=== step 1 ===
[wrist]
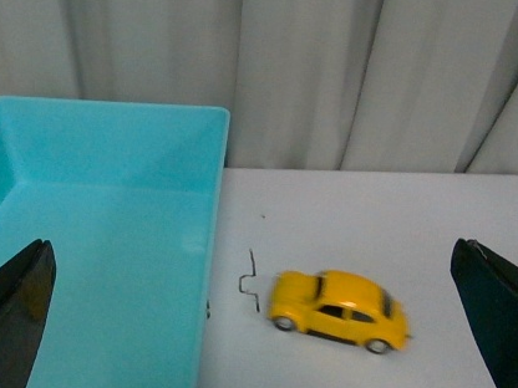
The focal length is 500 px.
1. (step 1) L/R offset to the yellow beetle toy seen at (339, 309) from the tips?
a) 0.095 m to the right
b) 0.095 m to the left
a
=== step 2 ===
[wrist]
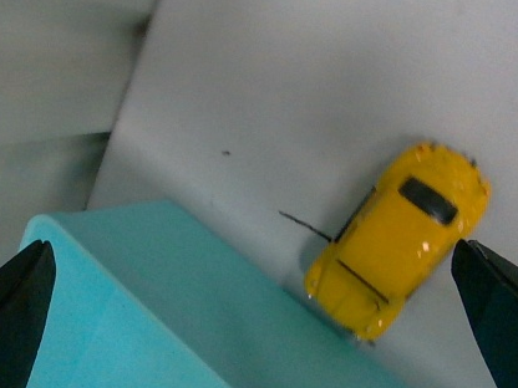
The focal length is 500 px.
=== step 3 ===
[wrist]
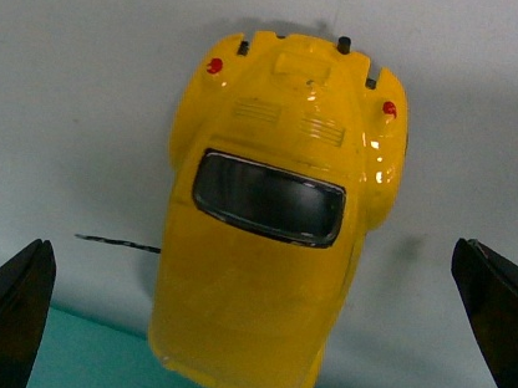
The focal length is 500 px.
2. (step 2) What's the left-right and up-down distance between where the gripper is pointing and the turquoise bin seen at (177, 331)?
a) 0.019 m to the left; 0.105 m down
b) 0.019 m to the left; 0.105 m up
a
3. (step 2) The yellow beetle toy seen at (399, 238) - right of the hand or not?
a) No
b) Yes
b
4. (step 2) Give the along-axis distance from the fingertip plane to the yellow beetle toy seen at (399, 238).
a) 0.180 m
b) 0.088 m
b
